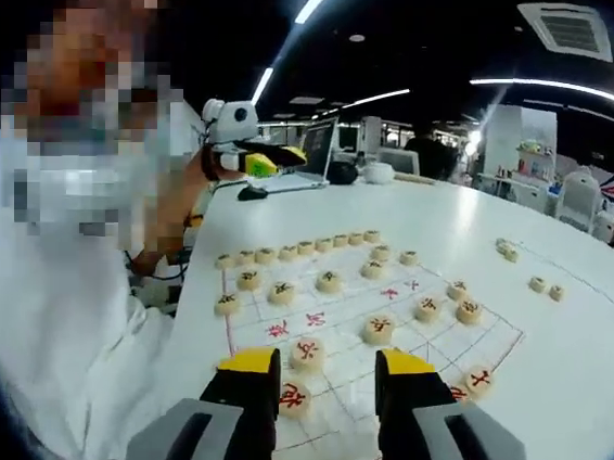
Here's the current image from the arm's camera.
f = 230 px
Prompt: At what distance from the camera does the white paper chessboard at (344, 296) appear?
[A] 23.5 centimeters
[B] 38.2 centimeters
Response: [A]

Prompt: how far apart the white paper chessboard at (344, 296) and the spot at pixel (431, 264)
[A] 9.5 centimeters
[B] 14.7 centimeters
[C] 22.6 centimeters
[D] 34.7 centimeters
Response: [B]

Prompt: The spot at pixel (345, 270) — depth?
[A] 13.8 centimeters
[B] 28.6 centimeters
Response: [B]

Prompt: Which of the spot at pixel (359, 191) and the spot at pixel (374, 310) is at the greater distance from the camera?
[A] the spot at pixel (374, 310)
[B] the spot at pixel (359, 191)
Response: [B]

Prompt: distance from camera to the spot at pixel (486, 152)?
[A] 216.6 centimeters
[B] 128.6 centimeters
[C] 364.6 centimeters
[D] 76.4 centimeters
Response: [C]

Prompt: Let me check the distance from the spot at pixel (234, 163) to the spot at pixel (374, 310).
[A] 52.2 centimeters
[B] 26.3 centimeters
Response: [B]

